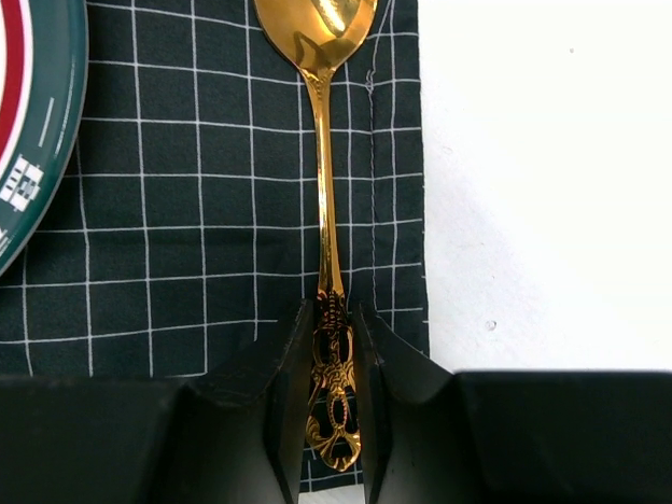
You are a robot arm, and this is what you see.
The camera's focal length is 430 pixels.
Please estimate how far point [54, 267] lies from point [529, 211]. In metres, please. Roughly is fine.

0.17 m

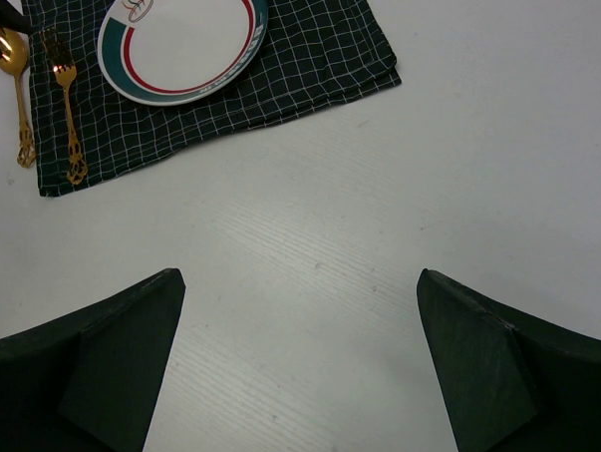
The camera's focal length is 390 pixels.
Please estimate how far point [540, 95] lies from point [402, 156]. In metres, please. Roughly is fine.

0.14 m

